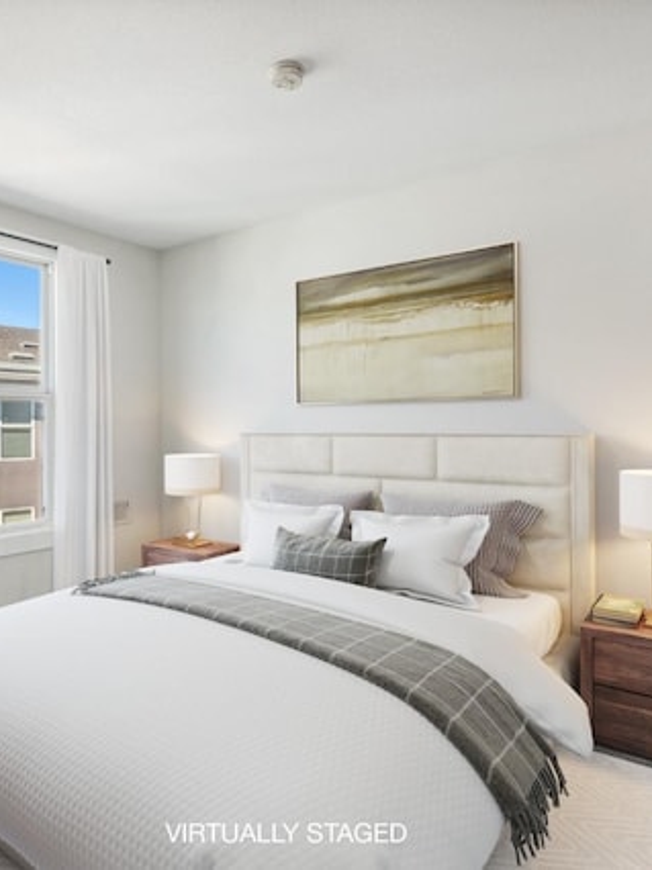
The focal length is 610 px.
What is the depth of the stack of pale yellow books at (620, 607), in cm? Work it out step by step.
Opposite edges: (591, 606), (644, 613)
True size ~ 21.1 cm
Size in pixels = sqrt((644 - 591)**2 + (613 - 606)**2) = 53 px
Depth = focal length * true size / size in pixels = 610 * 21.1 / 53 = 242.8 cm
